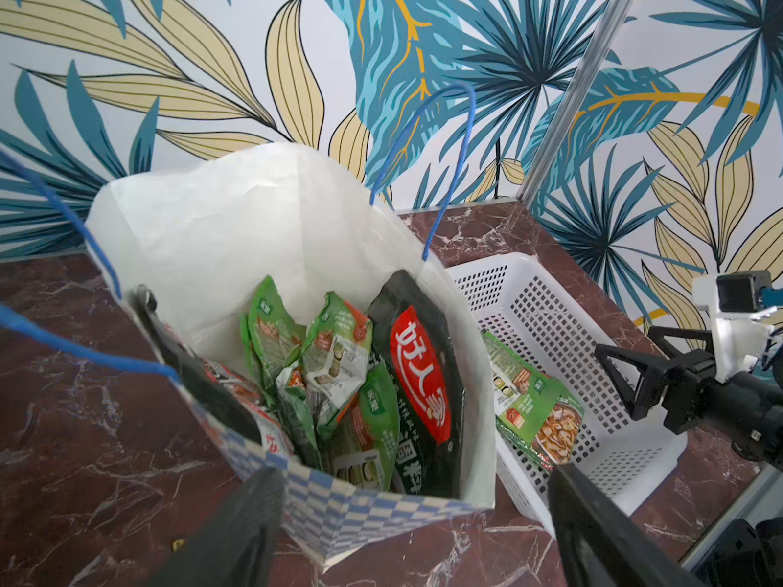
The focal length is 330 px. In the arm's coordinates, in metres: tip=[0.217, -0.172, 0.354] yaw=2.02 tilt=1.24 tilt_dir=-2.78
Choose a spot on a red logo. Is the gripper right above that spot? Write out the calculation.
Red logo: pixel (417, 365)
Going straight down, the gripper lands at: (328, 582)
Gap right in the image ~ 0.036 m
Gap up in the image ~ 0.116 m
Image right, in the arm's axes = (cos(yaw), sin(yaw)) = (cos(2.02), sin(2.02)) = (-0.434, 0.901)
Image up, in the arm's axes = (-sin(yaw), cos(yaw)) = (-0.901, -0.434)
Move = gap right * image right + gap up * image up = 0.036 * (-0.434, 0.901) + 0.116 * (-0.901, -0.434) = (-0.120, -0.018) m
New position = tip + move = (0.217, -0.172) + (-0.120, -0.018) = (0.097, -0.190) m
Length of the move = sqrt((-0.120)**2 + (-0.018)**2) = 0.121 m
Lined up (within 0.02 m)? 0.121 >= 0.02, so no
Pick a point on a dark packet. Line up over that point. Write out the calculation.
Dark packet: pixel (411, 328)
Going straight down, the gripper lands at: (328, 582)
Gap right in the image ~ 0.026 m
Gap up in the image ~ 0.136 m
Image right, in the arm's axes = (cos(yaw), sin(yaw)) = (cos(2.02), sin(2.02)) = (-0.434, 0.901)
Image up, in the arm's axes = (-sin(yaw), cos(yaw)) = (-0.901, -0.434)
Move = gap right * image right + gap up * image up = 0.026 * (-0.434, 0.901) + 0.136 * (-0.901, -0.434) = (-0.134, -0.036) m
New position = tip + move = (0.217, -0.172) + (-0.134, -0.036) = (0.083, -0.208) m
Length of the move = sqrt((-0.134)**2 + (-0.036)**2) = 0.139 m
Lined up already (within 0.02 m)? 0.139 >= 0.02, so no
